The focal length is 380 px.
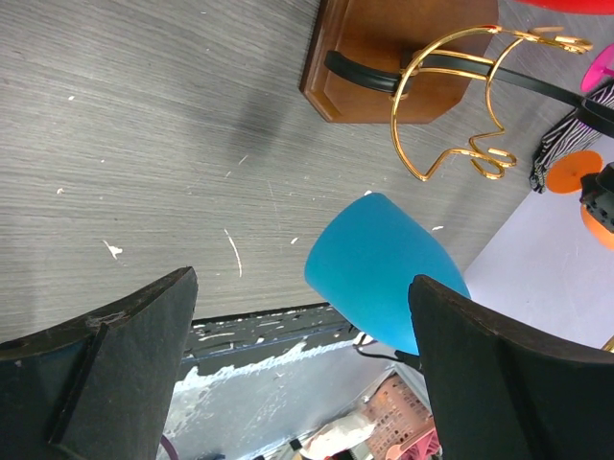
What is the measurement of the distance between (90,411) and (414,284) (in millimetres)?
107

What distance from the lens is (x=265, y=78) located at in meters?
0.281

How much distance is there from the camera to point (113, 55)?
8.54 inches

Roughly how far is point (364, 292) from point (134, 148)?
0.183 metres

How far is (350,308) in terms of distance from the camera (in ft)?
0.768

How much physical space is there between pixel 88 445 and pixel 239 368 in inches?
19.33

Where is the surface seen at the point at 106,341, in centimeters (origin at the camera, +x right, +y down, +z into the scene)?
(-4.4, 2.4, 8.2)

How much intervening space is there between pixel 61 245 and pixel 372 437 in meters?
1.062

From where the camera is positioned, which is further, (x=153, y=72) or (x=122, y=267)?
(x=122, y=267)

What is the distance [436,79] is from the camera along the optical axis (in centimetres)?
36.4

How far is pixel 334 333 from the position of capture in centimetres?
65.8

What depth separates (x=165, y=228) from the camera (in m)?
0.318

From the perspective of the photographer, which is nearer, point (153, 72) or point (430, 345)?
point (430, 345)

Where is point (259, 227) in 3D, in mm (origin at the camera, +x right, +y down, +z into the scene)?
(-48, -4, 383)

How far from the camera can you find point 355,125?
0.366 metres

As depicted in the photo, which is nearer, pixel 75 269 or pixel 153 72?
pixel 153 72

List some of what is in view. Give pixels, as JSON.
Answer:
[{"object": "blue glass", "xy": [384, 273]}]

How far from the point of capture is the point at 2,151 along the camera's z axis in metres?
0.217
